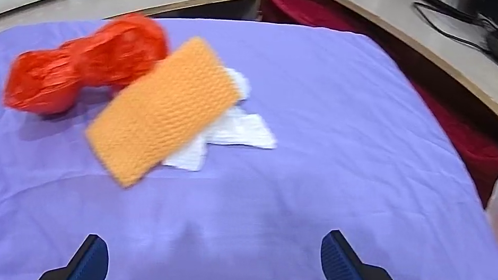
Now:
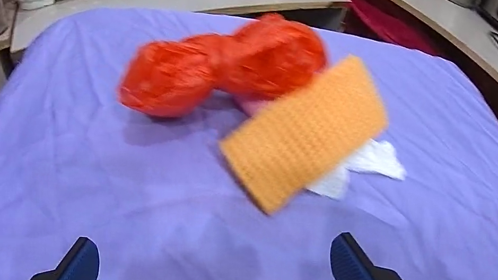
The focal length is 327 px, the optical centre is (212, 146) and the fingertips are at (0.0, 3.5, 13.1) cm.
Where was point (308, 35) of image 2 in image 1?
[144, 26]
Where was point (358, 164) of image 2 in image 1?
[220, 137]
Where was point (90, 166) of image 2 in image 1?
out of view
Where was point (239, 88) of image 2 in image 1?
[98, 81]
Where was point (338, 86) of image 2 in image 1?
[181, 67]
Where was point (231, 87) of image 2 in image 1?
[93, 81]
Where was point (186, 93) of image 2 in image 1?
[53, 91]
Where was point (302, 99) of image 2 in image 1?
[146, 83]
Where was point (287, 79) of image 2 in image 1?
[129, 67]
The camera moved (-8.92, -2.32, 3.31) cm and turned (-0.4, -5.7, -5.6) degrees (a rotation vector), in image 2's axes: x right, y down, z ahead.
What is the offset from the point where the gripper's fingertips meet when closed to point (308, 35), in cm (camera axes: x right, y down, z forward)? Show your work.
Match in image 1: (144, 26)
Lens distortion: too large to triangulate
Depth by eye ~ 21.6 cm
Right of the camera ~ 6.8 cm
Down from the camera ~ -7.9 cm
Offset = (right, down, depth) - fingertips = (6.8, -7.9, 21.6) - (0.0, 3.5, 13.1) = (6.8, -11.4, 8.5) cm
Would closing now pinch that exact spot? no
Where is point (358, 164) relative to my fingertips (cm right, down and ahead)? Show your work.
Match in image 1: (220, 137)
Lens distortion: too large to triangulate
Depth by eye ~ 26.7 cm
Right of the camera ~ 12.8 cm
Down from the camera ~ 1.6 cm
Offset = (right, down, depth) - fingertips = (12.8, 1.6, 26.7) - (0.0, 3.5, 13.1) = (12.8, -1.9, 13.6) cm
Would closing now pinch that exact spot? no
